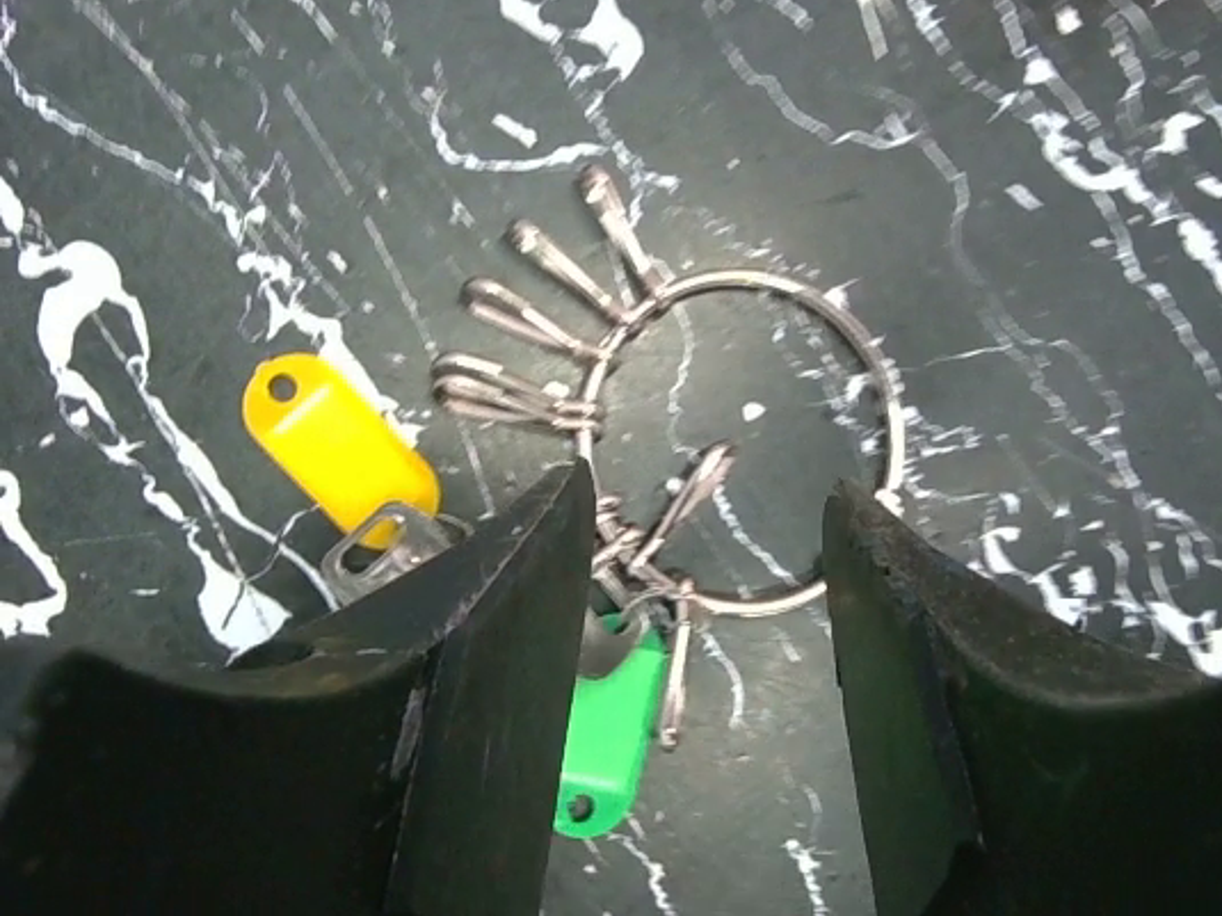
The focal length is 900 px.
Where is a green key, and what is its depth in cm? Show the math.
Location: (604, 727)
Endpoints: (591, 837), (623, 659)
Span in pixels = √((623 - 591)² + (837 - 659)²) = 181 px
True span ≈ 3.8 cm
Depth = focal length · true span / span in pixels = 900 · 3.8 / 181 = 18.9 cm
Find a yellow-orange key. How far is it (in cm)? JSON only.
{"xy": [336, 451], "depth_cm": 19.1}
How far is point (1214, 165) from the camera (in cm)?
27.2
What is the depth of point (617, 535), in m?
0.206
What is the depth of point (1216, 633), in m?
0.251
